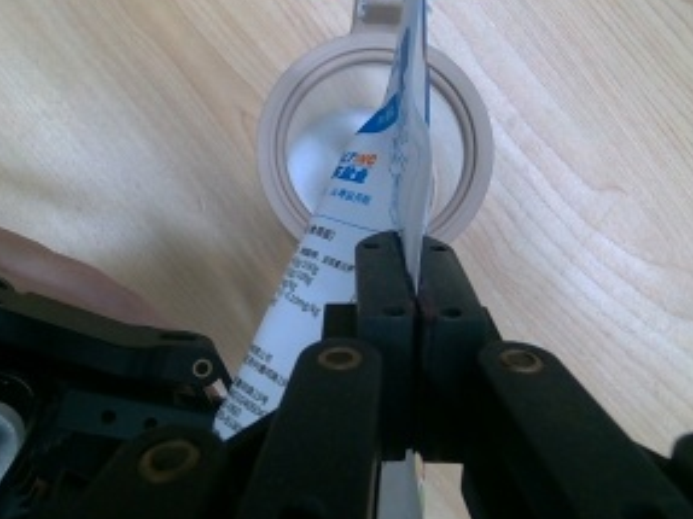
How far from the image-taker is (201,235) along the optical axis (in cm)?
26.3

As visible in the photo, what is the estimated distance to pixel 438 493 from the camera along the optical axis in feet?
0.88

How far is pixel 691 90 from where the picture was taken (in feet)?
0.88

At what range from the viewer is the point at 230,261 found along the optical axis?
10.40 inches

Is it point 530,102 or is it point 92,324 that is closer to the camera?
point 92,324

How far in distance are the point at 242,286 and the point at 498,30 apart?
0.604 feet

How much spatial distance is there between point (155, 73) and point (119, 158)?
0.05 metres

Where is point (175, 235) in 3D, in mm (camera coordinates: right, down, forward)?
(-85, -12, 263)

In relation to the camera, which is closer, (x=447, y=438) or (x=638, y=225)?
(x=447, y=438)

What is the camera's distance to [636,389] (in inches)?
10.70

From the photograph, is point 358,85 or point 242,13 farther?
point 242,13

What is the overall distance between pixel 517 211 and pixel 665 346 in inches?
4.20

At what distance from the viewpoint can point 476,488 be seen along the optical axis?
0.08 m

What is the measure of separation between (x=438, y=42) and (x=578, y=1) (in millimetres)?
77

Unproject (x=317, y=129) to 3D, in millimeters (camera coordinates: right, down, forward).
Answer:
(-10, -44, 178)

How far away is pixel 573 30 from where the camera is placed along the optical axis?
0.875 ft

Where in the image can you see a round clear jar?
(288, 126)

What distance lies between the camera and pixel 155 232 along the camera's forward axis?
0.862ft
